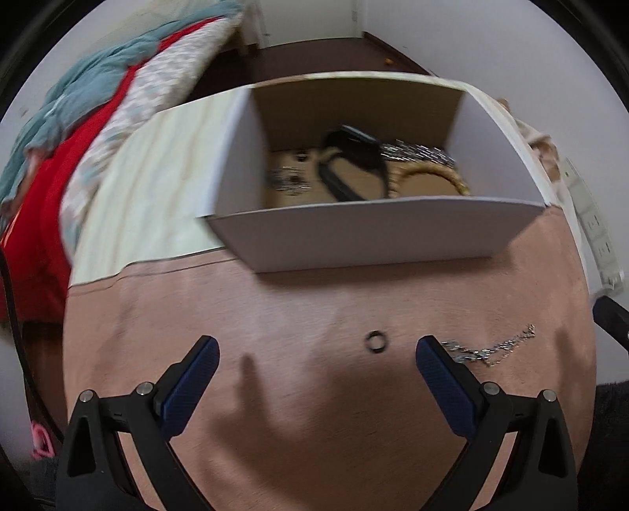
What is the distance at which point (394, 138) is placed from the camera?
7.31 inches

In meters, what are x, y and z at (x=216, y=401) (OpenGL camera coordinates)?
(-0.064, -0.087, -0.129)

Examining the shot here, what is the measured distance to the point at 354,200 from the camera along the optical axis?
0.519 ft

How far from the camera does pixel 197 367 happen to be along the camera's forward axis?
0.279 ft

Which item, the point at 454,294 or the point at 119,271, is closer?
the point at 454,294

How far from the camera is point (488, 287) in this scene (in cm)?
14.2

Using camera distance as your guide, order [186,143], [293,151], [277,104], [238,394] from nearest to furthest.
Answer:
[238,394] < [277,104] < [293,151] < [186,143]

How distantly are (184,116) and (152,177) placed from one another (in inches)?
4.70

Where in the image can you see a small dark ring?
[376, 341]

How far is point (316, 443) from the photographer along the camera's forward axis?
0.382 feet

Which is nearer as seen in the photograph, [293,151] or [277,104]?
[277,104]

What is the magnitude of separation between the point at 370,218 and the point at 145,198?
0.755 ft

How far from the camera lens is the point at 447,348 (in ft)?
0.43

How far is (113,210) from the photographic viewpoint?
20.1 cm

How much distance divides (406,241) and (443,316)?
0.06m

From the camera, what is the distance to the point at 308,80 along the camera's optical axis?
136 mm

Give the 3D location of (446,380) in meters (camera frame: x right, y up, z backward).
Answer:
(0.050, -0.044, -0.075)

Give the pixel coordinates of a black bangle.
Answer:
(350,157)

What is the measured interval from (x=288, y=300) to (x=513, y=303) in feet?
0.55

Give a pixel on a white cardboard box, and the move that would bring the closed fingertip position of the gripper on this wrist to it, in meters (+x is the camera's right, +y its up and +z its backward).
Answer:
(374,232), offset (0.028, 0.051, 0.019)

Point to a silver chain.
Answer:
[484,355]
